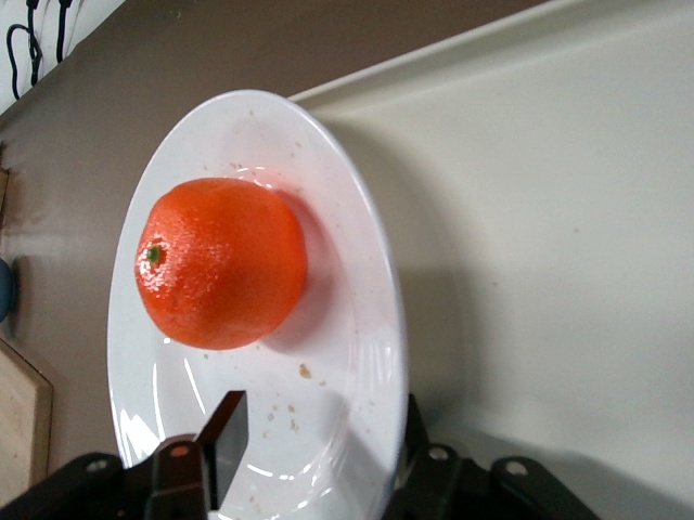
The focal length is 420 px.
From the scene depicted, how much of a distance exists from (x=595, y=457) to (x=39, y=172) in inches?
26.51

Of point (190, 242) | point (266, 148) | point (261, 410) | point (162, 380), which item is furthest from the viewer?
point (162, 380)

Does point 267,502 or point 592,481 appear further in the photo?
point 267,502

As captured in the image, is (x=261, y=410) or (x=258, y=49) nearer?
(x=261, y=410)

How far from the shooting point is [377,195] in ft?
0.580

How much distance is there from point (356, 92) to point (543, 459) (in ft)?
0.515

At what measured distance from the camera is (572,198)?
128mm

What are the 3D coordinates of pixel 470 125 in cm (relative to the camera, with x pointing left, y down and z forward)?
(-4.3, -4.9, 15.1)

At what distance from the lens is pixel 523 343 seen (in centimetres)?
13.5

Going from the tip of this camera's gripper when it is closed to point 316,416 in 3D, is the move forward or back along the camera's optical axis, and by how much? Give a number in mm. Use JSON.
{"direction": "forward", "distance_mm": 22}

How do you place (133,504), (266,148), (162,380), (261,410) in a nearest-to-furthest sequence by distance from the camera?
(133,504), (266,148), (261,410), (162,380)

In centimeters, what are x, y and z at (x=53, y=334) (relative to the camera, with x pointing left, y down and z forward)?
(34.1, 8.4, 47.8)

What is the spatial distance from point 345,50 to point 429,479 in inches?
7.05

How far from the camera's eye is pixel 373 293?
5.53 inches

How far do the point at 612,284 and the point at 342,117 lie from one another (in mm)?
129

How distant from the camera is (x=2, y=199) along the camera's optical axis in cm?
71.0

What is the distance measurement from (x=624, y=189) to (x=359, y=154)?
10.2 cm

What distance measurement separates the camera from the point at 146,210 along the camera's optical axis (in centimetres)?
24.9

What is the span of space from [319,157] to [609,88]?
97 millimetres

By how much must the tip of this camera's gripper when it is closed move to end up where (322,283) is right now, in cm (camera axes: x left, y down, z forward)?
(0.1, -5.0, 2.1)

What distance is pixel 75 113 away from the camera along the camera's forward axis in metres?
0.464

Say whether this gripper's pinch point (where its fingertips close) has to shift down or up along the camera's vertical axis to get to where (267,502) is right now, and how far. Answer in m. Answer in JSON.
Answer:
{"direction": "down", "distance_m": 0.053}

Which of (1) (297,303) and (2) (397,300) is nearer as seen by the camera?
(2) (397,300)

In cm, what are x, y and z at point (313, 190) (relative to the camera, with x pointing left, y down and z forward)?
(1.5, -2.9, 17.2)

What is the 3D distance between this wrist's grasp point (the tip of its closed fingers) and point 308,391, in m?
0.027

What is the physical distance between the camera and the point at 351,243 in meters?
0.152

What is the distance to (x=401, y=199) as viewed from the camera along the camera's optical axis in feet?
0.554
